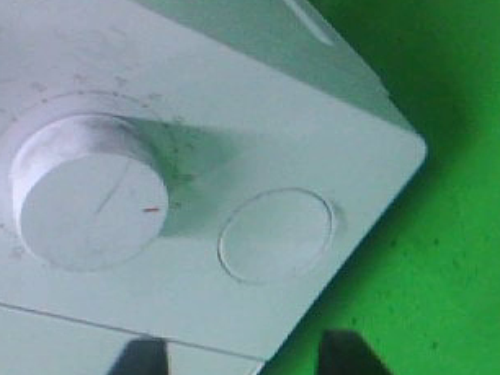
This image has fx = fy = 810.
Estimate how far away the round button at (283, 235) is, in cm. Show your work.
Actual span ≈ 3.4 cm
Edge pixels: (220, 240), (334, 232)
Apparent span = √((334 - 220)² + (240 - 232)²) = 114 px
Depth = focal length × actual span / apparent span = 810 × 3.4 / 114 = 24.2 cm
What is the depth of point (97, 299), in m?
0.231
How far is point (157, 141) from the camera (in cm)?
20.5
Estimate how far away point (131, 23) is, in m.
0.186
